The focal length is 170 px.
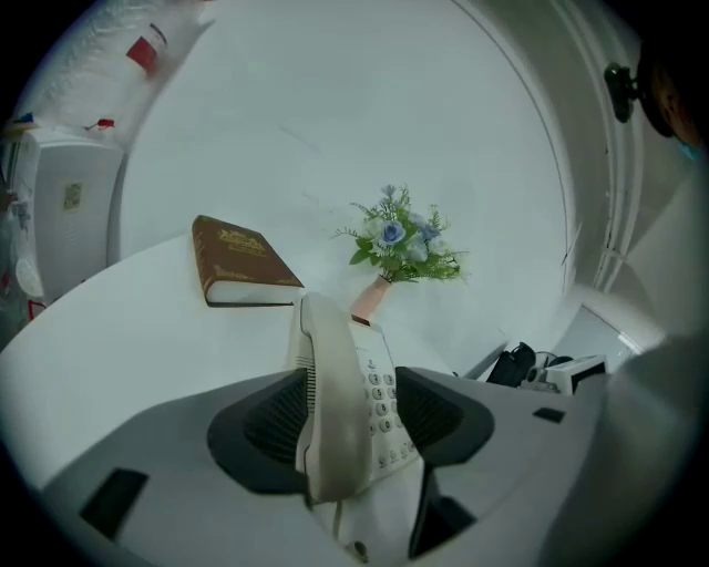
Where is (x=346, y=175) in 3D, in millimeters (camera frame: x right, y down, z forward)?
(-21, -283, 387)

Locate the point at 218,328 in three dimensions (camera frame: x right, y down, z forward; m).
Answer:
(-0.162, 0.052, 0.166)

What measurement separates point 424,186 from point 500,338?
1.397 meters

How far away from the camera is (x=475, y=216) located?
0.534m

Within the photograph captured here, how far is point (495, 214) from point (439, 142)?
399mm

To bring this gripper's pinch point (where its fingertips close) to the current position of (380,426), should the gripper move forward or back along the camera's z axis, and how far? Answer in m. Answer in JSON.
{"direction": "forward", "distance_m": 0.037}

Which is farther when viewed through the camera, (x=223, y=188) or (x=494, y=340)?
(x=494, y=340)

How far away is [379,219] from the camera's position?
0.903 ft

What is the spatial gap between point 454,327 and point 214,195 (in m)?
1.101

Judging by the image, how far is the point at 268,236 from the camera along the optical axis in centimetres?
40.3

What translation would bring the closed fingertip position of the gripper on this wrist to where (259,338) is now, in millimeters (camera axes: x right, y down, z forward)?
(-133, 17, 89)

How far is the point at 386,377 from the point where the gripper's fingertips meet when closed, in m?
0.127

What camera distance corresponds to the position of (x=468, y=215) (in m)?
0.524

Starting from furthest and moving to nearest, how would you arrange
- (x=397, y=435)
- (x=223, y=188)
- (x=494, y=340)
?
(x=494, y=340) → (x=223, y=188) → (x=397, y=435)

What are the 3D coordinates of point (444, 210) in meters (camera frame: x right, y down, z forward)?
(0.303, -0.249, 0.495)

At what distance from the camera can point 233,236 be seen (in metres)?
0.277

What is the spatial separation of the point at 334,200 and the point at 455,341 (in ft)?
3.185

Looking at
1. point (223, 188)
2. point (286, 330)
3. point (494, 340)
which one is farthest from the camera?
point (494, 340)

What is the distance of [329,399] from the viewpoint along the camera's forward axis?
12.0 cm

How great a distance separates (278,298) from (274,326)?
0.055 meters

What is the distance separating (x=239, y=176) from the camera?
0.320 m

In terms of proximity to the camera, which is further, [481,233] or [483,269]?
[483,269]

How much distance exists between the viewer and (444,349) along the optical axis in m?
0.870

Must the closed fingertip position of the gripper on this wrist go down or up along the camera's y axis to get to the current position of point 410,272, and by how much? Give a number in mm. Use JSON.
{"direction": "up", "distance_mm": 83}

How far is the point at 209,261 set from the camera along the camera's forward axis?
184 mm

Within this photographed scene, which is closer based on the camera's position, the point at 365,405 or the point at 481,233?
the point at 365,405

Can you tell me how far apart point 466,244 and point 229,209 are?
79.4 centimetres
